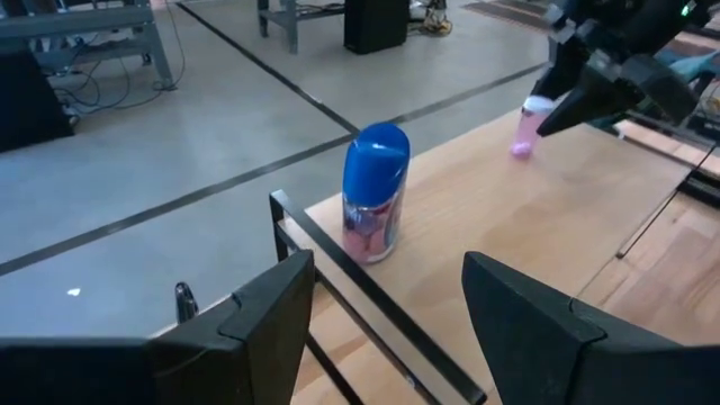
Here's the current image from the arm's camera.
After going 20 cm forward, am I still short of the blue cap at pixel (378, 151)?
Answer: No
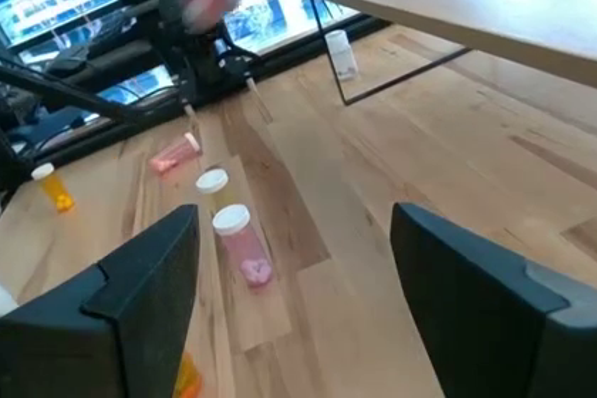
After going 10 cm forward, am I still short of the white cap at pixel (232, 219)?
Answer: Yes
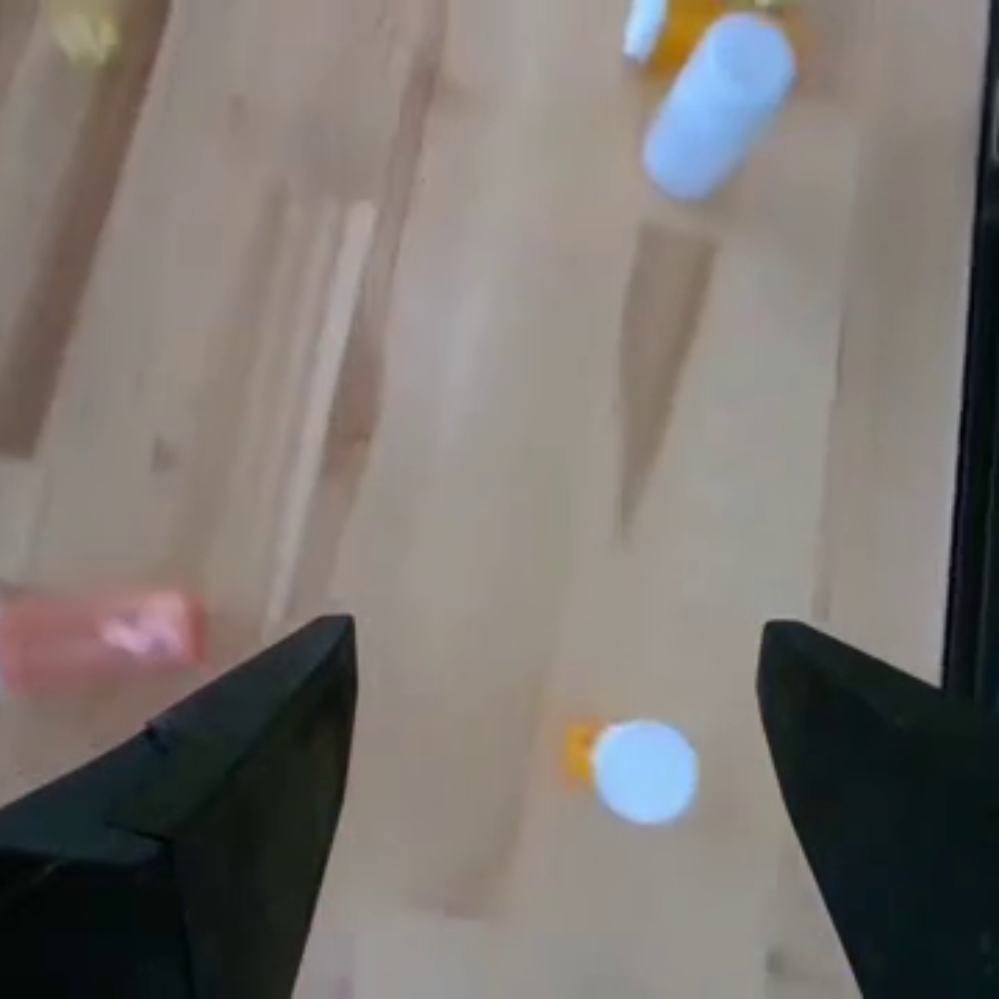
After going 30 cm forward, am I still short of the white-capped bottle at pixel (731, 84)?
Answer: No
